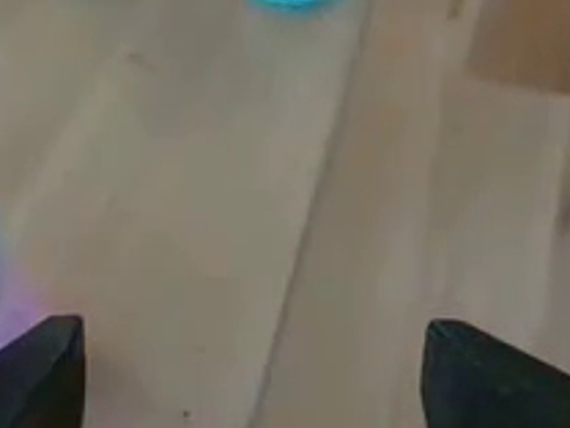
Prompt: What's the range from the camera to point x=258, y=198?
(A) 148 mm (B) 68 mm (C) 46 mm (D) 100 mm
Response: (A)

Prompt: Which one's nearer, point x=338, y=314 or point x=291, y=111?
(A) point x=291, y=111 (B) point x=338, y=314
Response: (A)

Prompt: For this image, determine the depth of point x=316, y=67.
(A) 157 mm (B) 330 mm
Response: (A)

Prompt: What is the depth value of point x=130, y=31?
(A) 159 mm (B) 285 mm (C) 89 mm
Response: (A)

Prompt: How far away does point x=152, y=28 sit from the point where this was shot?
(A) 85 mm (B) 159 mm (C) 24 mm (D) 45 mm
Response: (B)

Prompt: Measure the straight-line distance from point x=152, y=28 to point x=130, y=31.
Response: 4 mm

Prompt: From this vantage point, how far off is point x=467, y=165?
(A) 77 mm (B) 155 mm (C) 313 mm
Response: (C)

